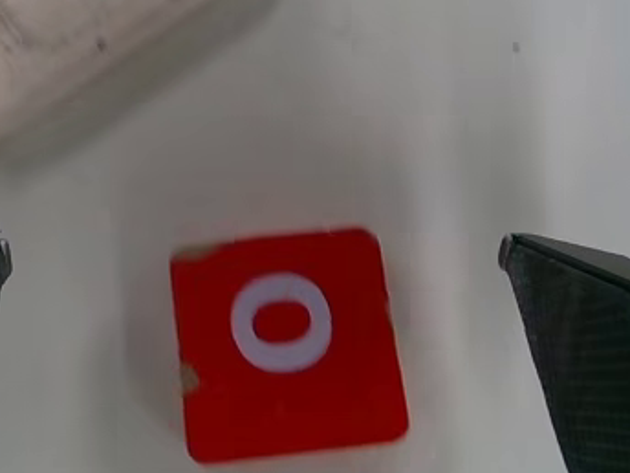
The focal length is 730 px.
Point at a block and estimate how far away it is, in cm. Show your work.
Location: (290, 343)
Edge pixels: (275, 237), (300, 452)
Size in pixels = sqrt((300 - 275)**2 + (452 - 237)**2) = 216 px
Actual size ~ 3.2 cm
Distance = focal length * actual size / size in pixels = 730 * 3.2 / 216 = 10.8 cm
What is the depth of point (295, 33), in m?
0.14
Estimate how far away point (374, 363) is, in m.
0.11
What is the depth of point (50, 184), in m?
0.14
